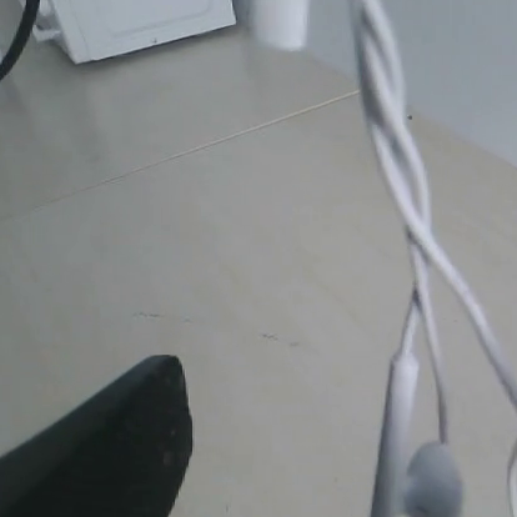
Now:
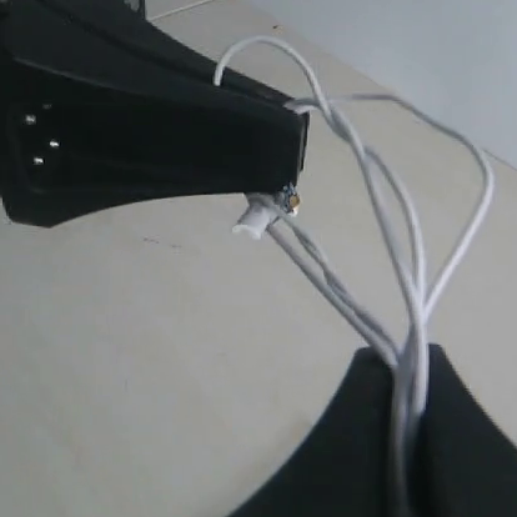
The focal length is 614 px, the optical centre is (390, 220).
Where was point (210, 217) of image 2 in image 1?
[336, 314]
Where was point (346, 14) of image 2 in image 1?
[495, 98]
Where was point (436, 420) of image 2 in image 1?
on the gripper
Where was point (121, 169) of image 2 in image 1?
moved
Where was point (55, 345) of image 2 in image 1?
hidden
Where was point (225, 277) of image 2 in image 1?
[346, 386]
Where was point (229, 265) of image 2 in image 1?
[352, 371]
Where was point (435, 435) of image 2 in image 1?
on the gripper
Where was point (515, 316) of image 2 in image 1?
out of view
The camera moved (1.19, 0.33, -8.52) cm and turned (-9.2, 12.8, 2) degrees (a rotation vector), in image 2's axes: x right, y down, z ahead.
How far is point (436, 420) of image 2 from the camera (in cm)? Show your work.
Same point in image 1: it moves with the camera, so can't triangulate
Depth ≈ 8.8 cm
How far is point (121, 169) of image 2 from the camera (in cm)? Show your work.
Same point in image 1: it moved, so can't triangulate
Depth ≈ 17.2 cm
